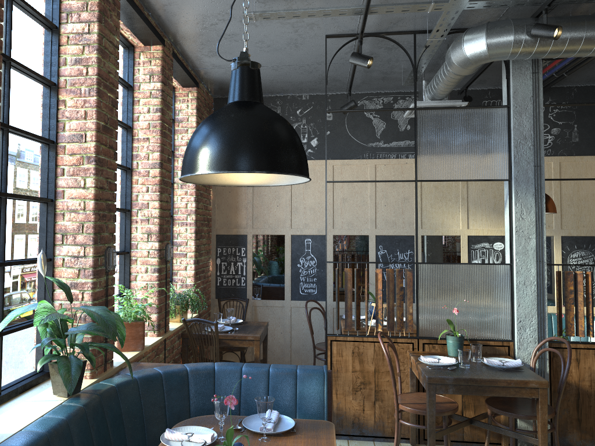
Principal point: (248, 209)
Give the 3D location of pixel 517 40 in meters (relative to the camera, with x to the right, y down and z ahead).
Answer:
(1.83, -1.16, 3.49)

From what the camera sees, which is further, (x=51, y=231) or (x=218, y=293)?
(x=218, y=293)

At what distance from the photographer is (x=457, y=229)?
5763 mm

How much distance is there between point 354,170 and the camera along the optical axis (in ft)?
19.5

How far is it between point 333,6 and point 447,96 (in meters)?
1.79

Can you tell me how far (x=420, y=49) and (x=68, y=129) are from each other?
3218mm

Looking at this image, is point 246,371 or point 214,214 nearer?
point 246,371

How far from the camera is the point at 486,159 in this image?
410 centimetres

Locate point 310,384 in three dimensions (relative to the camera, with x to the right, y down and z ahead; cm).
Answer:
(37, 105, 309)

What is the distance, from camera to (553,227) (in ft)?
18.5

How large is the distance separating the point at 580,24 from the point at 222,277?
4.21m

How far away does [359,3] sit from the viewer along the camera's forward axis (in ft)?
12.2

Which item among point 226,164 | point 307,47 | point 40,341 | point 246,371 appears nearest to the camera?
point 226,164

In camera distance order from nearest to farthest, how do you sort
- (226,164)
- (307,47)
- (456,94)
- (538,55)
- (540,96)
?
(226,164), (538,55), (540,96), (307,47), (456,94)

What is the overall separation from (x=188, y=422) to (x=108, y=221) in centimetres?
126

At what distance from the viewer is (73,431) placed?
7.59 feet

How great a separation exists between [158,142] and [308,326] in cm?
296

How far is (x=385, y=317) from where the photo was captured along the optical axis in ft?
18.3

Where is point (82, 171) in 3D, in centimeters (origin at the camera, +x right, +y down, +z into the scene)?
(-97, -23, 297)

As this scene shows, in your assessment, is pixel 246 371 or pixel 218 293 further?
pixel 218 293

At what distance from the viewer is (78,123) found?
9.82 ft

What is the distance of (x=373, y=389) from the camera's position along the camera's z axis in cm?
411

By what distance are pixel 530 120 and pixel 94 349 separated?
11.8 ft
